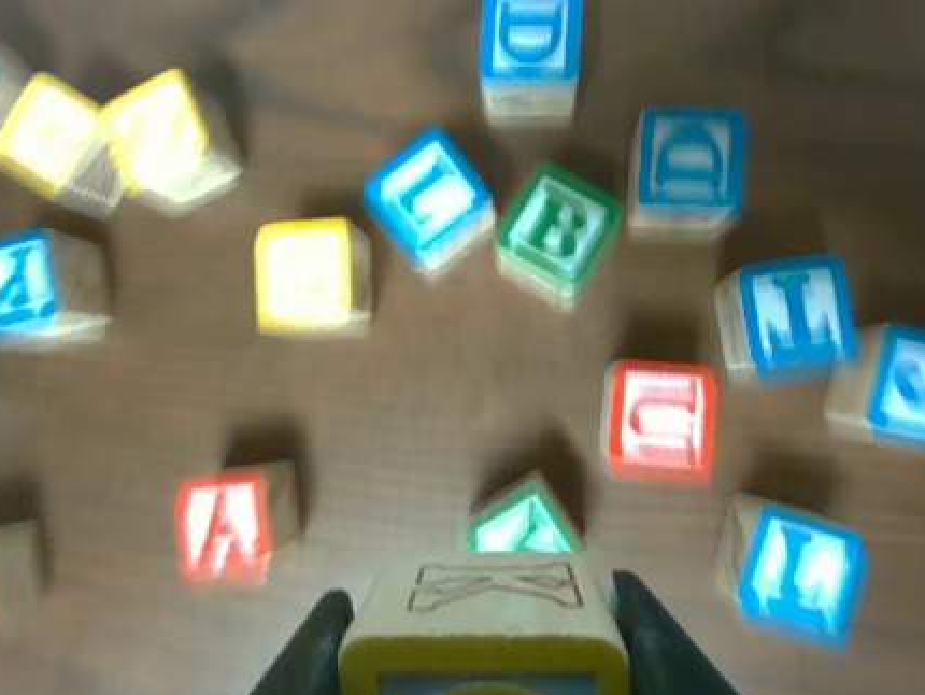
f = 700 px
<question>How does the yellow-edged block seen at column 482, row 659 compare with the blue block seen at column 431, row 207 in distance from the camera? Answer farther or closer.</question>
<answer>Closer.</answer>
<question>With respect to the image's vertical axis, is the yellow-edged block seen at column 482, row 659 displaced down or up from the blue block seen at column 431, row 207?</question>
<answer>Down.</answer>
